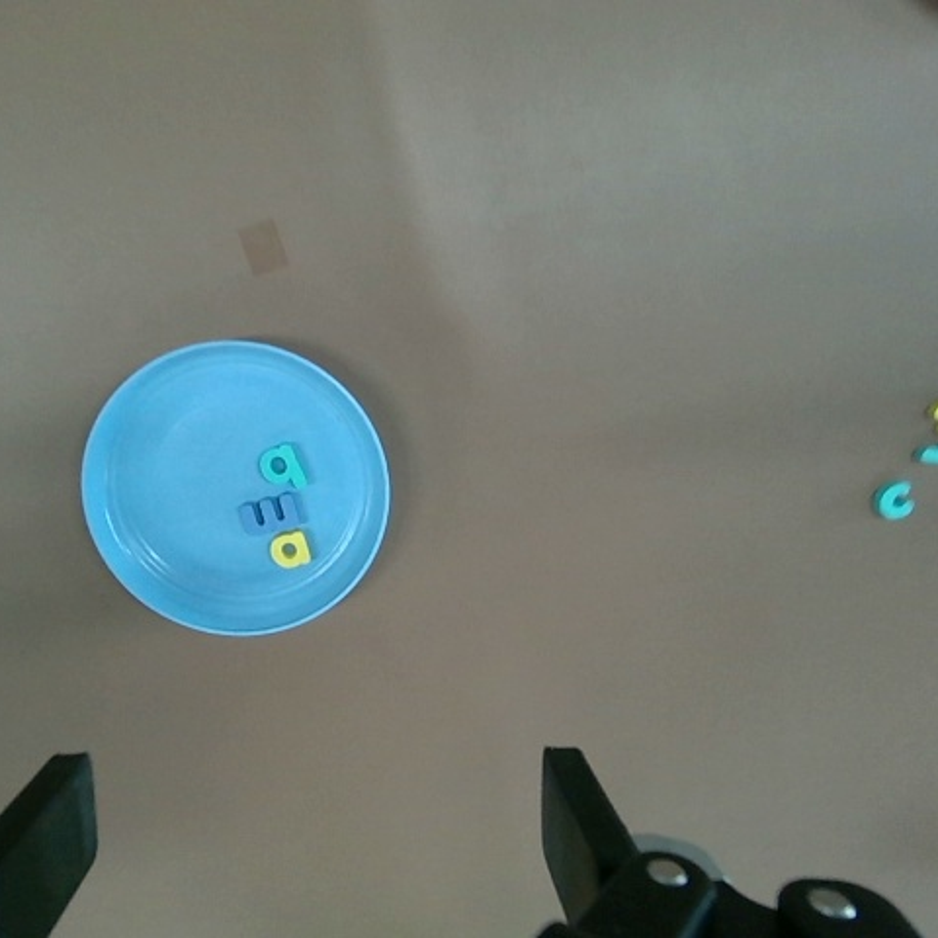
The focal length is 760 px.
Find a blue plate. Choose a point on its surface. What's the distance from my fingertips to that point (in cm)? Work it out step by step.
Where the fingertips would meet: pixel (322, 763), depth ~ 16.4 cm
Blue plate: pixel (235, 477), depth ~ 50.8 cm
Ahead = object depth - fingertip depth = 50.8 - 16.4 = 34.4 cm
Right of the fingertips ~ -7.9 cm
Down from the fingertips ~ -6.2 cm
Total distance = sqrt(ahead**2 + right**2 + down**2) = sqrt(34.4**2 + (-7.9)**2 + (-6.2)**2) = 35.8 cm
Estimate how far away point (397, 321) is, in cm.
48.8
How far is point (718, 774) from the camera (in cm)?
58.5
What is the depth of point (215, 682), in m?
0.553
